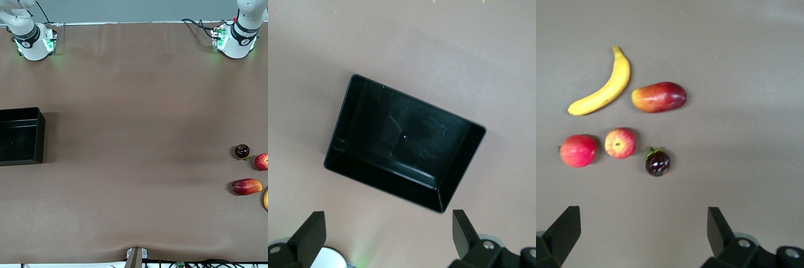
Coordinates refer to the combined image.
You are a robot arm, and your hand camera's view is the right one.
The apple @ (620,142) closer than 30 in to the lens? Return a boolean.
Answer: True
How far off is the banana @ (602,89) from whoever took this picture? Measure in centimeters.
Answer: 48.8 cm
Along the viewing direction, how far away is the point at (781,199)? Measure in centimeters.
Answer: 56.2 cm
